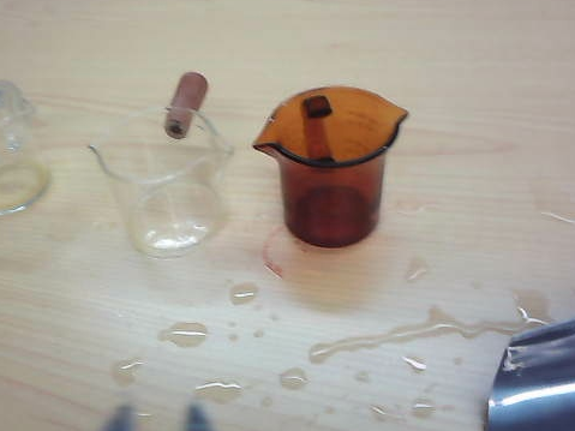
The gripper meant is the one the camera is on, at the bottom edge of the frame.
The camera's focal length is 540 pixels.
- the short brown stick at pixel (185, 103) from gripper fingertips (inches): 9.3
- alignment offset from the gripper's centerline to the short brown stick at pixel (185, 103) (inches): left by 0.4, down by 1.4
